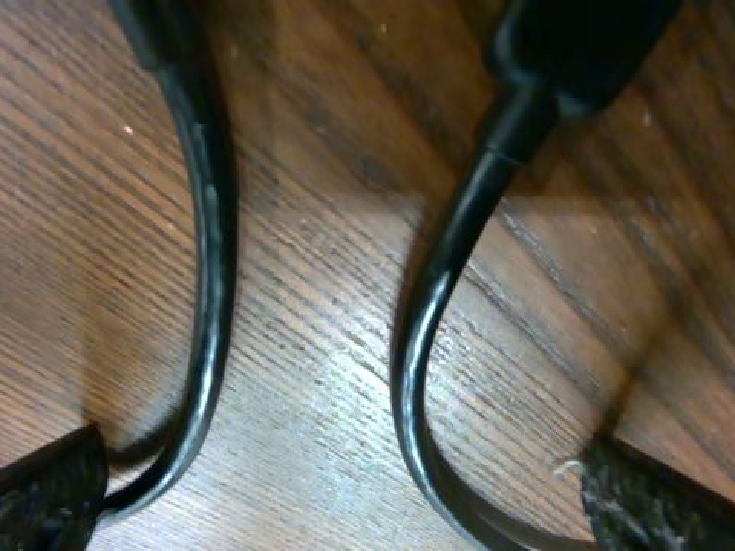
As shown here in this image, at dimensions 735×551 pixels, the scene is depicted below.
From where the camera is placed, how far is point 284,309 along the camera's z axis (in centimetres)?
7.7

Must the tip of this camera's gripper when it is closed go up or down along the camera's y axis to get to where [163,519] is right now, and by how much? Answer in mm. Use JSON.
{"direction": "down", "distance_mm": 20}

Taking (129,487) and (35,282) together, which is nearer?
(35,282)

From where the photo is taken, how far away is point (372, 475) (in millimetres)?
101

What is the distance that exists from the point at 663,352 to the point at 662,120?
41 mm

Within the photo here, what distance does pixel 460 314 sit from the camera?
7.9 cm

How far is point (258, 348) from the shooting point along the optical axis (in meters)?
0.08

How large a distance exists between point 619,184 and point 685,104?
1.2cm

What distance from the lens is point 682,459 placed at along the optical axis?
100 mm

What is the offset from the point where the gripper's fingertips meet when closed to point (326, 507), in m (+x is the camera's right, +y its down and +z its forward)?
(-0.005, 0.015, 0.012)

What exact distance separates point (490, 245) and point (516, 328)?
0.02 m

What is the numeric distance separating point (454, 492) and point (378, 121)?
7.7cm

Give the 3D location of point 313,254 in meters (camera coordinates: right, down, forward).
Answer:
(-0.008, -0.003, 0.072)

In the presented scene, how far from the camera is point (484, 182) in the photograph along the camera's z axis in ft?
0.21

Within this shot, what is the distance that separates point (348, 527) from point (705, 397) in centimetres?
7.6

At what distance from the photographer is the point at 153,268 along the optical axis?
2.87 inches

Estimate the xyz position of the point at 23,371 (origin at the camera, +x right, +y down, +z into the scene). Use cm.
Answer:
(-6.0, 1.7, 8.4)

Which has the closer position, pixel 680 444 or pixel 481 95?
pixel 481 95

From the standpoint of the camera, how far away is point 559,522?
0.363 feet

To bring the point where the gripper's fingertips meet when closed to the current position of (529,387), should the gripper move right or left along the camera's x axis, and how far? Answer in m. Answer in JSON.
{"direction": "right", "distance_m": 0.032}

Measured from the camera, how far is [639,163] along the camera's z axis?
66 millimetres

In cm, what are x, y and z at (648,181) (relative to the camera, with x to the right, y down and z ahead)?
(3.7, -1.3, 6.7)

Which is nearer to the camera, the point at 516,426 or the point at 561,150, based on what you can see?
the point at 561,150

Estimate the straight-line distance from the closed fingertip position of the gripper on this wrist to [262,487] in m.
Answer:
0.02
